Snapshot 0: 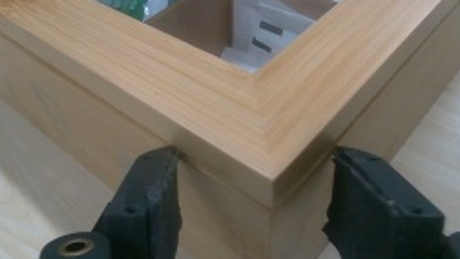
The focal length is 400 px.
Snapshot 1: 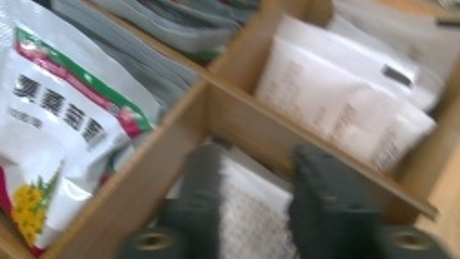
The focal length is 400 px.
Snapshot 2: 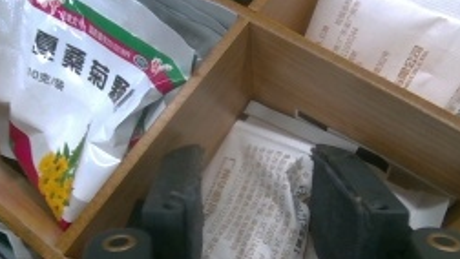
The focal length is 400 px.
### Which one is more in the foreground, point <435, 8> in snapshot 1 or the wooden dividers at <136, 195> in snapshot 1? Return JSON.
{"result": "wooden dividers at <136, 195> in snapshot 1"}

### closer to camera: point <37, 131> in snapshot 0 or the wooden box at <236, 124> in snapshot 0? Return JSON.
{"result": "wooden box at <236, 124> in snapshot 0"}

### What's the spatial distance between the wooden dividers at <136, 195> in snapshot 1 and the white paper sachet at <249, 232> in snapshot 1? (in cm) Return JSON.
{"result_cm": 3.6}

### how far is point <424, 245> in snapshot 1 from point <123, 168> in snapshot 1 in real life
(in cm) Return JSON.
{"result_cm": 7.0}

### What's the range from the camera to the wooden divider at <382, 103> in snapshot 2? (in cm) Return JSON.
{"result_cm": 9.1}

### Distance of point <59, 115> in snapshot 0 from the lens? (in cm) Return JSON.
{"result_cm": 16.7}

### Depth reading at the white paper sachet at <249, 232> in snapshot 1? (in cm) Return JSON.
{"result_cm": 12.0}

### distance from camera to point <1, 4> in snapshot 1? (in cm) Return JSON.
{"result_cm": 12.0}

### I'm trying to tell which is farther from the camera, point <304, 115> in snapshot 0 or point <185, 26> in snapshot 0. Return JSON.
{"result": "point <185, 26> in snapshot 0"}

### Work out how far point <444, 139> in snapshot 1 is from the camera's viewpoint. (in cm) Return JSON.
{"result_cm": 12.4}

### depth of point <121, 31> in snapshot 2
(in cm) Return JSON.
{"result_cm": 10.2}

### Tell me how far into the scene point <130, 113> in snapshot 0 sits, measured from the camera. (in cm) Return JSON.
{"result_cm": 9.7}

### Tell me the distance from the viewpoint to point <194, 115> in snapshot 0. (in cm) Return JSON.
{"result_cm": 8.3}

